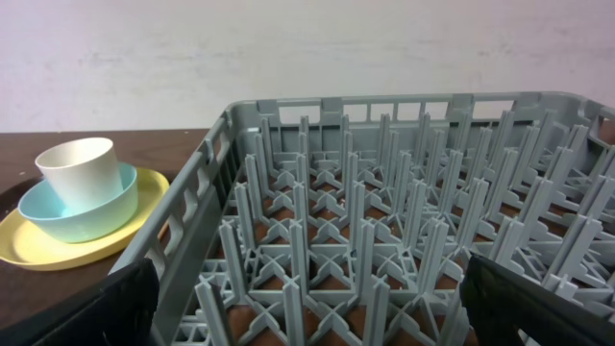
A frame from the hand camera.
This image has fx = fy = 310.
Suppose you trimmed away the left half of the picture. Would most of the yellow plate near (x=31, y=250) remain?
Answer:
No
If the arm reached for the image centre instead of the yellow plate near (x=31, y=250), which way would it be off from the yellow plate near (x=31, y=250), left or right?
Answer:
Right
